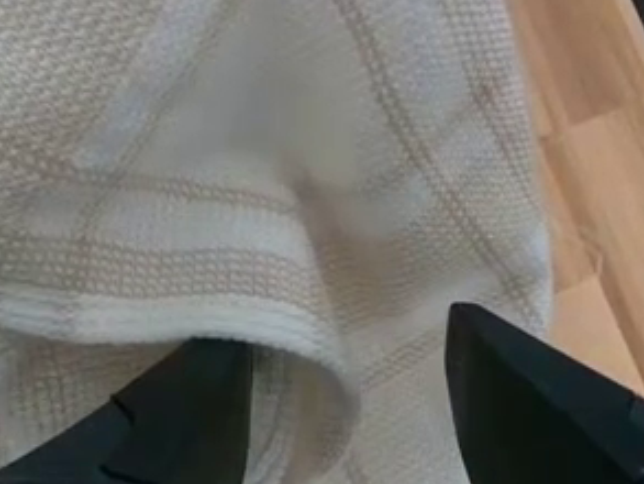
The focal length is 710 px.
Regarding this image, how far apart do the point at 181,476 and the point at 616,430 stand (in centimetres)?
4.1

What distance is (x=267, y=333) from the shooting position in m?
0.102

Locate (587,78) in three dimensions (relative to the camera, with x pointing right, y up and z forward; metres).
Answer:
(0.072, 0.045, 0.195)

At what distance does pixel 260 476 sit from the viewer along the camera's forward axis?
0.398 feet

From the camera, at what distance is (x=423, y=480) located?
128 millimetres

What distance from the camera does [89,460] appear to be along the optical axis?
0.061 m

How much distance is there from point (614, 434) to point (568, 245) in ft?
0.392

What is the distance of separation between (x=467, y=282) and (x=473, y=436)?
0.118ft

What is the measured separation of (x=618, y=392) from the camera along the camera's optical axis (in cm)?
7.9

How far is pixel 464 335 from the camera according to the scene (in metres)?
0.101

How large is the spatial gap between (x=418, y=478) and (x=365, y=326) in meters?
0.029

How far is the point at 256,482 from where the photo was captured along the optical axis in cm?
12.1

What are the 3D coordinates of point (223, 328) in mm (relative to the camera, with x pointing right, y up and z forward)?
(-14, -12, 100)

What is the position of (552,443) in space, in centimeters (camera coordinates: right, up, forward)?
(2.4, -2.1, 7.5)

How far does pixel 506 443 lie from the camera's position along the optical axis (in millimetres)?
86

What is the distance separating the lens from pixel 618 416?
7.3cm
